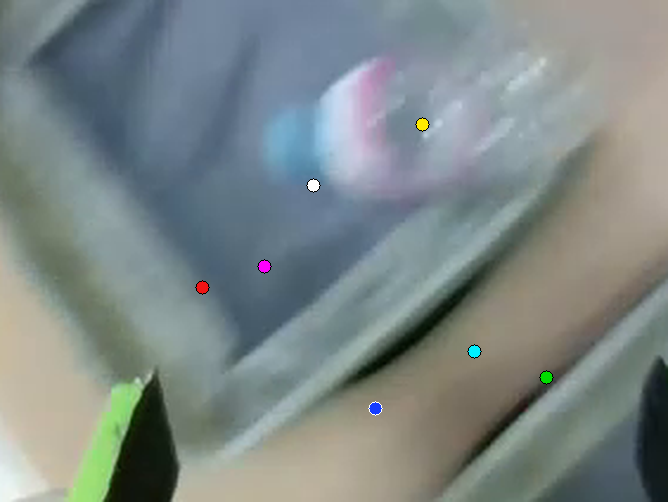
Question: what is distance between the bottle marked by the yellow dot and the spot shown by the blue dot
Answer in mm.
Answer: approx. 167 millimetres

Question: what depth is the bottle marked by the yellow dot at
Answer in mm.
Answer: approx. 300 millimetres

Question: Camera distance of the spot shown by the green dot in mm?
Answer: approx. 394 millimetres

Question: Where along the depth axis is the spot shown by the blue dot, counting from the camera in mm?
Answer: approx. 415 millimetres

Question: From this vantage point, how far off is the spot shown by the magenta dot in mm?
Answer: approx. 425 millimetres

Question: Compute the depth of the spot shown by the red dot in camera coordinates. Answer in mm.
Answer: approx. 433 millimetres

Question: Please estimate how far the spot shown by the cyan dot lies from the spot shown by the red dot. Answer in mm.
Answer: approx. 138 millimetres

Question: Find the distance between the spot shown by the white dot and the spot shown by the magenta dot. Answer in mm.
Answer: approx. 46 millimetres

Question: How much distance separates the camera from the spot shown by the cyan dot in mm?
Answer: approx. 402 millimetres

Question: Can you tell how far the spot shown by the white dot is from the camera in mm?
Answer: approx. 418 millimetres

